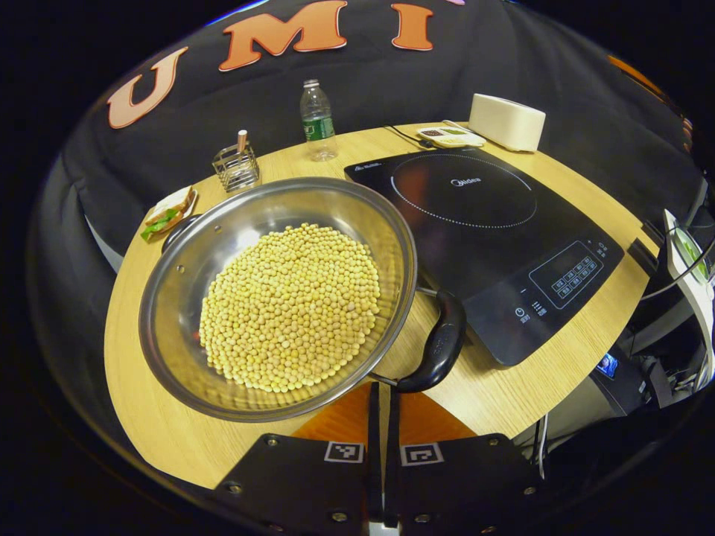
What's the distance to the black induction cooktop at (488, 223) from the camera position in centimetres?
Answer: about 20.7 centimetres
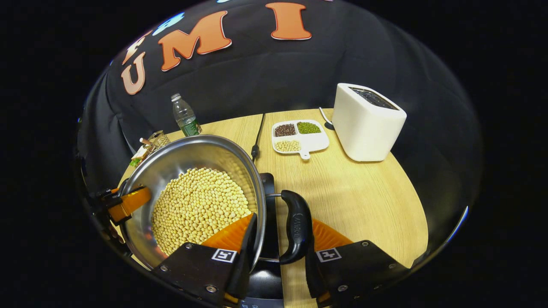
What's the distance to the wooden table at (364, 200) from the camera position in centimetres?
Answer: about 21.3 centimetres
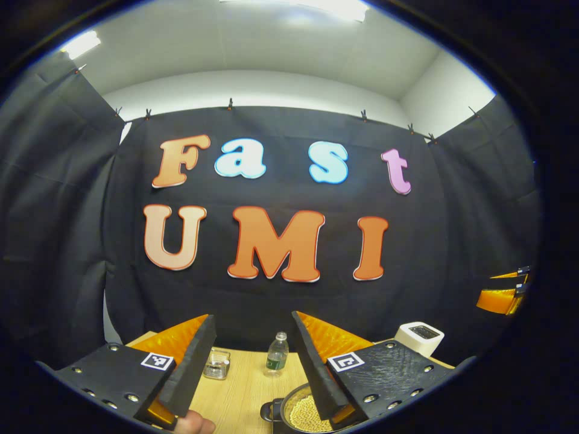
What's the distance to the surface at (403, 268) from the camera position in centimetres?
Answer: about 69.1 centimetres
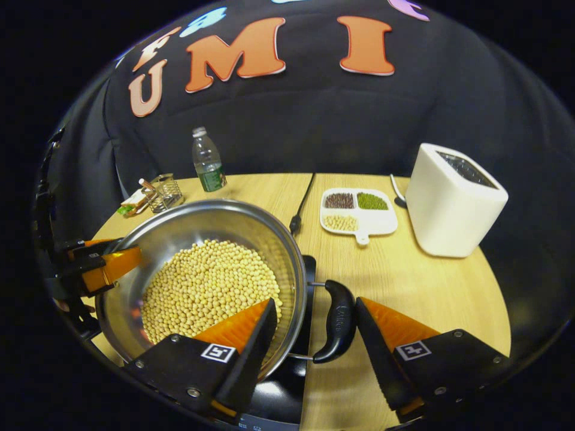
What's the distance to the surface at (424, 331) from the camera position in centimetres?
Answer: about 6.6 centimetres
